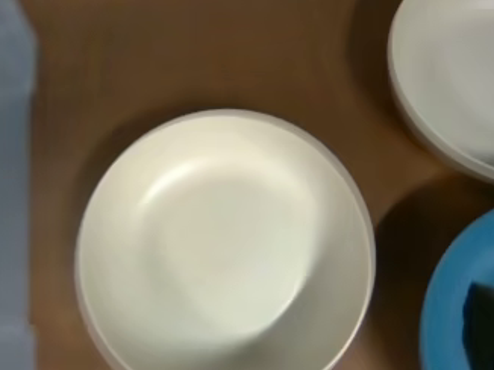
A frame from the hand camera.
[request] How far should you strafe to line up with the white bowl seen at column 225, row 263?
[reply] Best guess: 1.4 cm to the right.
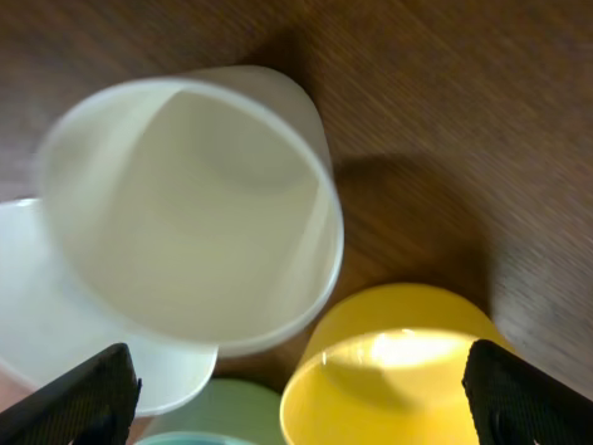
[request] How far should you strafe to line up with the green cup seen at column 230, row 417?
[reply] Best guess: 3.9 cm to the left.
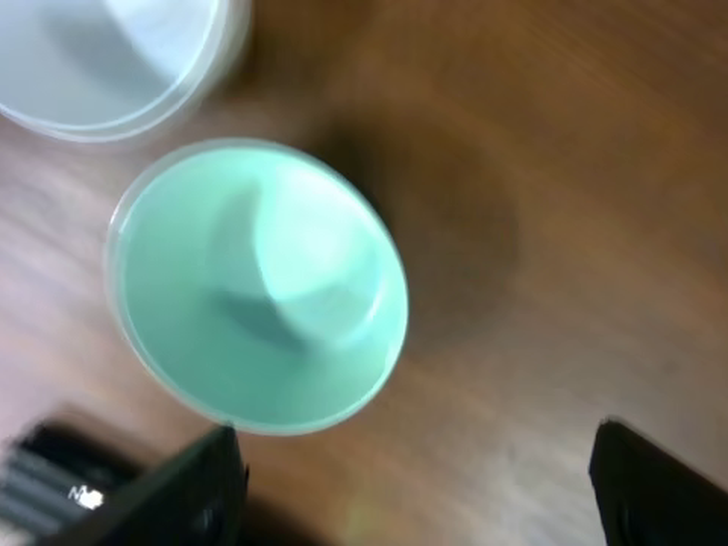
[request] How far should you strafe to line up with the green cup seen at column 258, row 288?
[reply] Best guess: 8.0 cm to the left.
